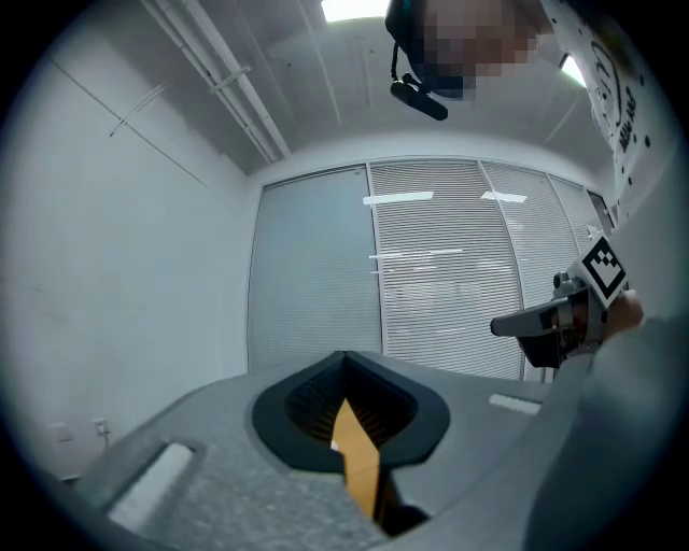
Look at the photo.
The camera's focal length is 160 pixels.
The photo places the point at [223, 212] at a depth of 1.27 m.
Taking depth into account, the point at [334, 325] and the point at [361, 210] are 0.93 m apart.
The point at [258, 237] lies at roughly 1.42 m from the camera.
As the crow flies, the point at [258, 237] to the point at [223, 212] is 0.43 m.
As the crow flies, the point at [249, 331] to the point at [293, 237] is 0.90 m.
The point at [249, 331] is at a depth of 1.21 m.
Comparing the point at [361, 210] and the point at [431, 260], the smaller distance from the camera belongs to the point at [431, 260].
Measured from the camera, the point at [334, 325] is 1.11 m away.
